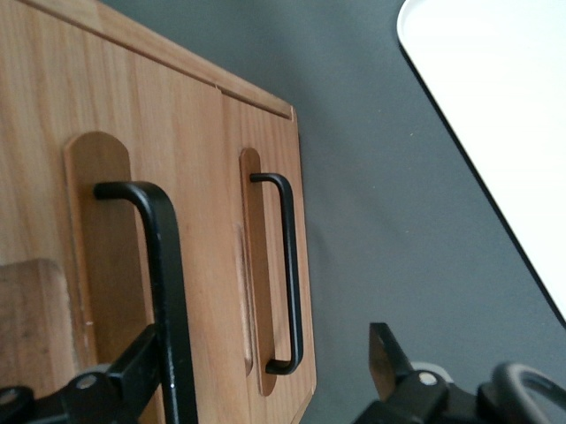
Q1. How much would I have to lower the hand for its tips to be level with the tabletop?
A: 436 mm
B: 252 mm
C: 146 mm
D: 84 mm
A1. B

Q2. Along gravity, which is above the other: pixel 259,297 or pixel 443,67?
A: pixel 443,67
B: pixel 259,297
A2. B

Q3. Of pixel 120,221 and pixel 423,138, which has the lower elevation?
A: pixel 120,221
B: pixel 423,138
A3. B

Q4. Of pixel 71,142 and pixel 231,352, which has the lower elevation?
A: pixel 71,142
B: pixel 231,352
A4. B

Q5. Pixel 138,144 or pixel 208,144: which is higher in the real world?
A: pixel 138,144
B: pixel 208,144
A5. A

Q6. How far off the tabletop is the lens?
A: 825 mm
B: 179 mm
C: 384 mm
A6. C

